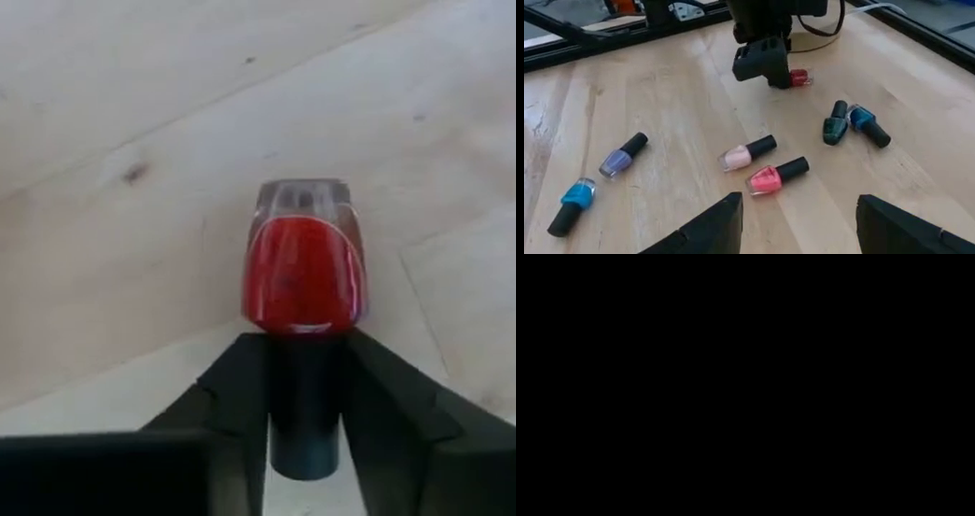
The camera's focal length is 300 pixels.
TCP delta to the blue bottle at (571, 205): Left: 0.20 m, down: 0.09 m, forward: 0.15 m.
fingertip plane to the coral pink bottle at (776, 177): 0.16 m.
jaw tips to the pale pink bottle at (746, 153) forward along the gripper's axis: 0.19 m.
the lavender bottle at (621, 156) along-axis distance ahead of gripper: 0.21 m.
